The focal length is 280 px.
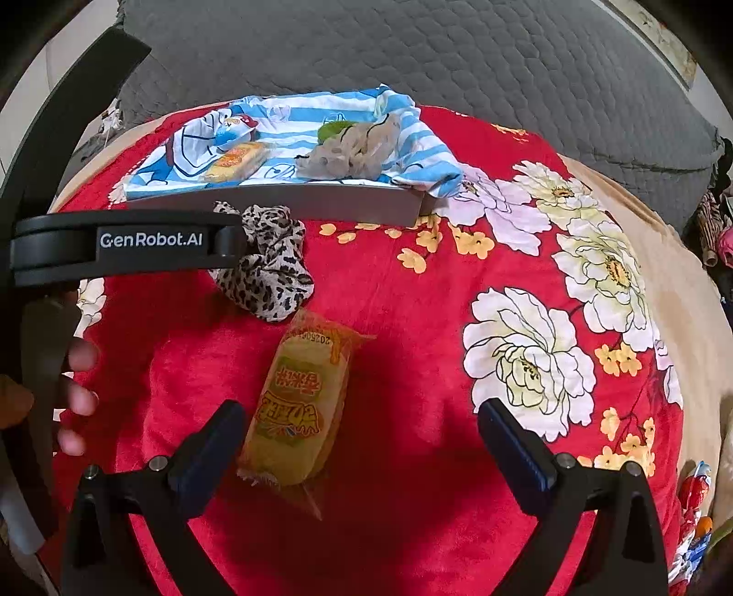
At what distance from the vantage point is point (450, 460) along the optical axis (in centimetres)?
13.0

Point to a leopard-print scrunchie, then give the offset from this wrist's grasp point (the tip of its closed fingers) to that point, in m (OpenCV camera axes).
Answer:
(268, 270), offset (-0.059, -0.067, 0.033)

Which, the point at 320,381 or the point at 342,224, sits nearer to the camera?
the point at 320,381

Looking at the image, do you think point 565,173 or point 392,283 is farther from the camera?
point 565,173

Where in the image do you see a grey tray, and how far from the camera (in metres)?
[321, 201], 0.212 metres

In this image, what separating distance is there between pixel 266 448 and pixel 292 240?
0.122 m

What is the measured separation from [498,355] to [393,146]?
0.627 feet

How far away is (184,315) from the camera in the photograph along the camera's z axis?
170 millimetres

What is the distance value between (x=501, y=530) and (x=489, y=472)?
0.119 ft

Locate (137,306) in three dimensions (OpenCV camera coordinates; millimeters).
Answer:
(-183, -11, 172)

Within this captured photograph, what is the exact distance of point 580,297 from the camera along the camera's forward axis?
0.184 meters

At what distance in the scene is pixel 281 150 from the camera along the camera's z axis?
0.290 metres

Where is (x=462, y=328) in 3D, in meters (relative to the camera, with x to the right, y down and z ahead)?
(0.063, 0.005, 0.171)

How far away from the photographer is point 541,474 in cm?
6.1

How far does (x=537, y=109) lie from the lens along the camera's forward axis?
1.433 ft

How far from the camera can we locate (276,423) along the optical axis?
11.9 centimetres

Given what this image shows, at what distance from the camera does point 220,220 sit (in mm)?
80

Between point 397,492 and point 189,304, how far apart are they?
181 millimetres

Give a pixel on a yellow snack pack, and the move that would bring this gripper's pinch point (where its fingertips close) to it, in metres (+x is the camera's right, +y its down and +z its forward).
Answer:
[300,403], offset (-0.030, 0.001, -0.006)

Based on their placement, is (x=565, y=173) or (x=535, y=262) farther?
(x=565, y=173)
